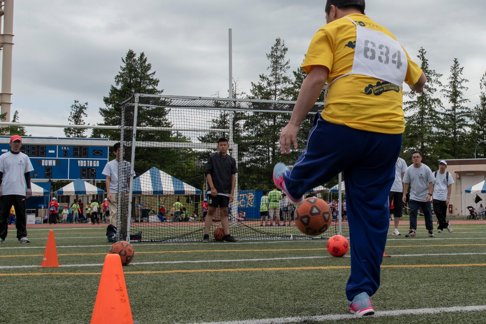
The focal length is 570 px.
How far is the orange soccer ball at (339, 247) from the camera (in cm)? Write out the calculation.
Opposite edges: (326, 245), (349, 245)
Actual size ≈ 29.3 cm
Apparent size = 349 - 326 = 23 px
Distance = focal length × actual size / apparent size = 570 × 29.3 / 23 = 726.1 cm
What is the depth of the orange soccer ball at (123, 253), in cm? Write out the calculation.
Opposite edges: (113, 243), (132, 260)
Actual size ≈ 28.6 cm
Apparent size = √((132 - 113)² + (260 - 243)²) = 25 px
Distance = focal length × actual size / apparent size = 570 × 28.6 / 25 = 652.1 cm
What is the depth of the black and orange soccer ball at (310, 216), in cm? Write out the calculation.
Opposite edges: (312, 197), (312, 236)
Actual size ≈ 28.9 cm
Apparent size = 236 - 197 = 39 px
Distance = focal length × actual size / apparent size = 570 × 28.9 / 39 = 422.4 cm
